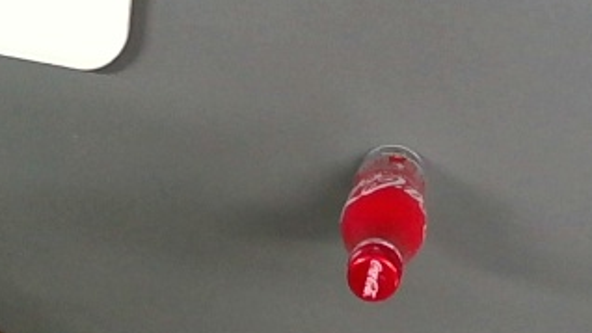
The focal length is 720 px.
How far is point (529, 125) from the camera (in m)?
0.53
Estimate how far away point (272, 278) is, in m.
0.57
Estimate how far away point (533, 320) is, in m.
0.57
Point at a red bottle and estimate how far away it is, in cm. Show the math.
Location: (382, 222)
Edges: (341, 223), (425, 223)
Size in pixels = 425 − 341 = 84 px
Physical size ≈ 4.9 cm
Depth = focal length × physical size ÷ size in pixels = 720 × 4.9 ÷ 84 = 42.0 cm
